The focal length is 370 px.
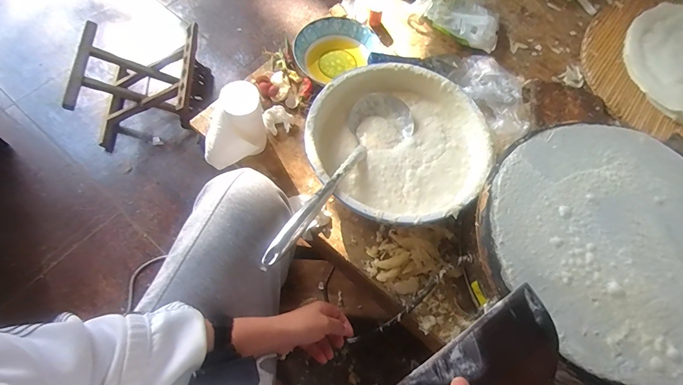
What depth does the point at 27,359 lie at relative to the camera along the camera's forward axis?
0.955ft

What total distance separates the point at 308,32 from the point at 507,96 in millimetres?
411

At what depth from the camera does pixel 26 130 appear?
116.8 centimetres

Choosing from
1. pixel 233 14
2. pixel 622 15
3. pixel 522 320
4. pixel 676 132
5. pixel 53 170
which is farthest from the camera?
pixel 233 14

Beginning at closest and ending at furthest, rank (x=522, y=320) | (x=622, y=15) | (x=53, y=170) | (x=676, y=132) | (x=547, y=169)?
(x=522, y=320) < (x=547, y=169) < (x=676, y=132) < (x=622, y=15) < (x=53, y=170)

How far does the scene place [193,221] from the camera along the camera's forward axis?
0.509 metres

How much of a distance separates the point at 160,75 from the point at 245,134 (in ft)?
2.485

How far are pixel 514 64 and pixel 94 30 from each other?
1169 mm

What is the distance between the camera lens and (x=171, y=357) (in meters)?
0.379

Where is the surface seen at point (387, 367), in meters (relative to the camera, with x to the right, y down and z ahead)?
(0.118, 0.454, 0.972)

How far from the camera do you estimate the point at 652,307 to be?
449 mm

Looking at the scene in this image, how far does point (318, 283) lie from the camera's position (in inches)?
37.95

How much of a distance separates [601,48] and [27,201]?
5.099 feet

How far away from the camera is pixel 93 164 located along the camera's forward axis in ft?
3.794

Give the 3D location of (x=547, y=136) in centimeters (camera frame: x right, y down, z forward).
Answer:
(30.5, -8.3, 55.5)

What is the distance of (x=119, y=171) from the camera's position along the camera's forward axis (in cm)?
114.1

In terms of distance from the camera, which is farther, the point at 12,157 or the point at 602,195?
the point at 12,157

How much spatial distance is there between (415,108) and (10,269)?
1.137 meters

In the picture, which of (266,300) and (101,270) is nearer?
(266,300)

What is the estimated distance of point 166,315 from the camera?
0.406 metres

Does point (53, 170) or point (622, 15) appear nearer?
point (622, 15)

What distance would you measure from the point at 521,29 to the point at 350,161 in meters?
0.568

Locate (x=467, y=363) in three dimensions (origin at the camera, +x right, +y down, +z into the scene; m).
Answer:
(0.117, 0.159, 0.347)
